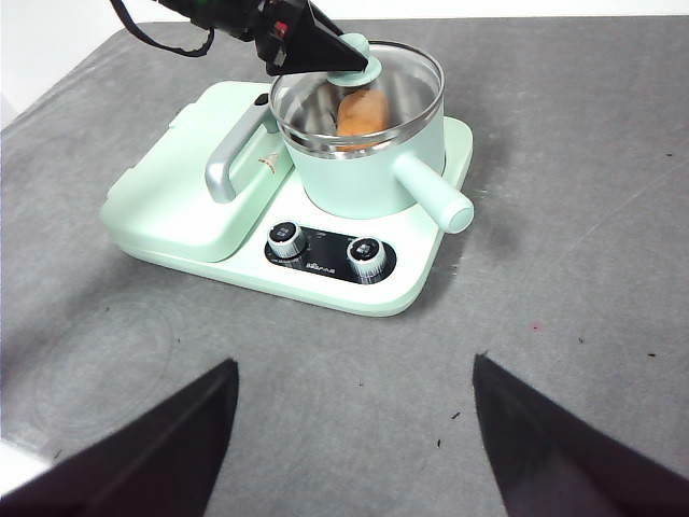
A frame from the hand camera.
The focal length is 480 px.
> whats the distance gripper tips -> the lid located at (x=366, y=81)
I need it in mm. No need to be exact.
358 millimeters
> Is the steamer located at (x=361, y=162) left or right of the gripper, and by how much in mm? No need to be exact.
Right: 7 millimeters
> Is the gap between the fingertips and the orange-brown potato located at (x=363, y=111) smaller than 500 millimeters?
Yes
> With 590 millimeters more along my pointing direction, would I still be short of the steamer located at (x=361, y=162)?
No
